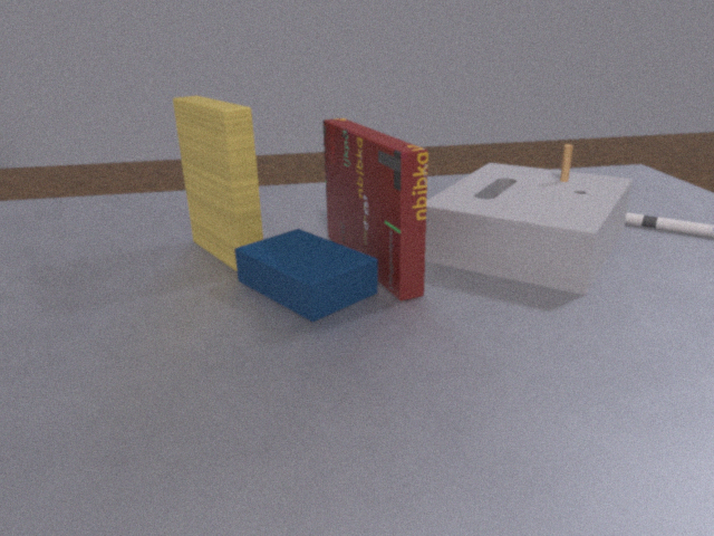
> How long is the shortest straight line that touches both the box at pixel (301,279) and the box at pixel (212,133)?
0.4 centimeters
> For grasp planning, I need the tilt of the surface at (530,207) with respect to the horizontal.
0°
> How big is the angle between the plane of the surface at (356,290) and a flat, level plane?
90°
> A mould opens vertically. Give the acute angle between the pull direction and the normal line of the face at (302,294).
90°
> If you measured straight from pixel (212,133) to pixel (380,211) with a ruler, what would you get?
10.2 centimeters
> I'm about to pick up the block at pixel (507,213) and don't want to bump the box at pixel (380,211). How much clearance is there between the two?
2.1 centimeters
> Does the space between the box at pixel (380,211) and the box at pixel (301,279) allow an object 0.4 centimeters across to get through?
Yes
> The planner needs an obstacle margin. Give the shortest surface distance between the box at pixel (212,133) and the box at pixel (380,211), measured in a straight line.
5.1 centimeters
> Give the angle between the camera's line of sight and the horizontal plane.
24°
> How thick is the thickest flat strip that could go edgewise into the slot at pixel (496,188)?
1.3 centimeters
